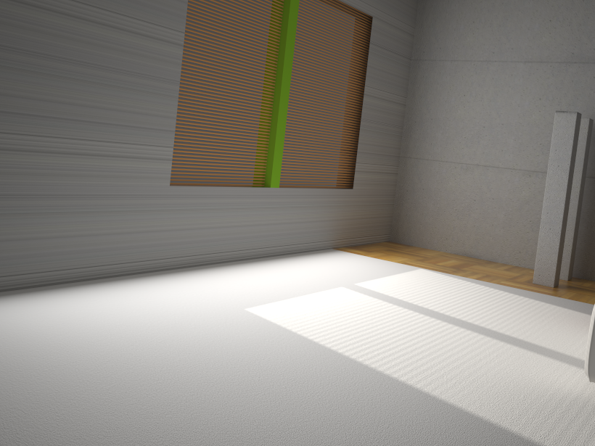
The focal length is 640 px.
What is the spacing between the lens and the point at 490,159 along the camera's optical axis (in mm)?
7391

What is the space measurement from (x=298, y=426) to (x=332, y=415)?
19 cm

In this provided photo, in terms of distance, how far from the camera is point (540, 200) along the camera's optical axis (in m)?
7.09

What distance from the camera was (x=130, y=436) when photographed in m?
2.31

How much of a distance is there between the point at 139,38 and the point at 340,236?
11.3 ft

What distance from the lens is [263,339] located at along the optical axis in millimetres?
3569

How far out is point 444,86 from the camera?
768 cm

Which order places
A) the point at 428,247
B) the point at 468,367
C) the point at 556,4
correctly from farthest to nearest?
the point at 428,247, the point at 556,4, the point at 468,367

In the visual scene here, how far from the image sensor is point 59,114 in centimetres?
406

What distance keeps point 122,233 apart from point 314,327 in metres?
1.63

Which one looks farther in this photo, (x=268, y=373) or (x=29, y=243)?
(x=29, y=243)

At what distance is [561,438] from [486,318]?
1.96 metres

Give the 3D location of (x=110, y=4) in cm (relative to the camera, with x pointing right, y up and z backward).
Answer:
(-125, 146, -422)

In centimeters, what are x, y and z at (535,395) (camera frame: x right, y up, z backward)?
(116, -84, -315)

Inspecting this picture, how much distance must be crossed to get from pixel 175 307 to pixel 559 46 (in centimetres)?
523

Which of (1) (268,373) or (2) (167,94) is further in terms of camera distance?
(2) (167,94)

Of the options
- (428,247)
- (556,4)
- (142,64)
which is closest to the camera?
(142,64)

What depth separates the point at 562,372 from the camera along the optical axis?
3.56 m

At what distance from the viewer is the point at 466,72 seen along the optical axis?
24.6 ft

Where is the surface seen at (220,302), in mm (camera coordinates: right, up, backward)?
(-506, -521, -4258)

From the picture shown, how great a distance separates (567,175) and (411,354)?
3.31m

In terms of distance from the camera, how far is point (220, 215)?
5.46m

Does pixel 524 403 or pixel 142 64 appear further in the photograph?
pixel 142 64
